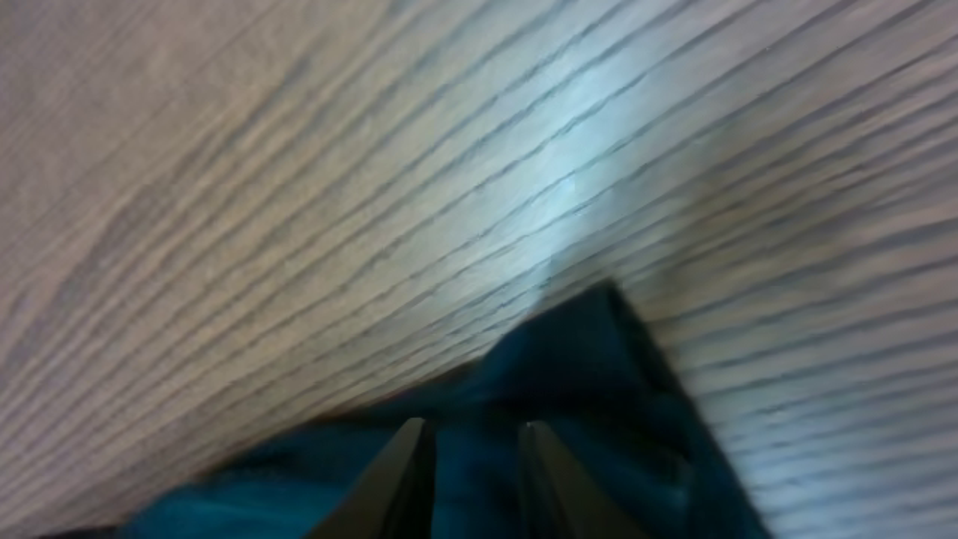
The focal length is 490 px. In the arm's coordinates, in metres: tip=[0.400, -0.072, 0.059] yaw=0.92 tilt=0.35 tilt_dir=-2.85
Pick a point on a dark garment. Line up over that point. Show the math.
Dark garment: pixel (574, 373)
Going straight down, the gripper lands at: (531, 336)
Offset right in the image: about 0.014 m
Offset up in the image: about -0.010 m
Image right, in the arm's axes = (cos(yaw), sin(yaw)) = (cos(0.92), sin(0.92)) = (0.606, 0.796)
Image up, in the arm's axes = (-sin(yaw), cos(yaw)) = (-0.796, 0.606)
Move = offset right * image right + offset up * image up = 0.014 * (0.606, 0.796) + (-0.010) * (-0.796, 0.606) = (0.016, 0.005) m
Goal = tip + move = (0.400, -0.072) + (0.016, 0.005) = (0.416, -0.067) m
Distance to move = sqrt(0.016^2 + 0.005^2) = 0.017 m
Lined up already (within 0.02 m)? 0.017 < 0.02, so yes
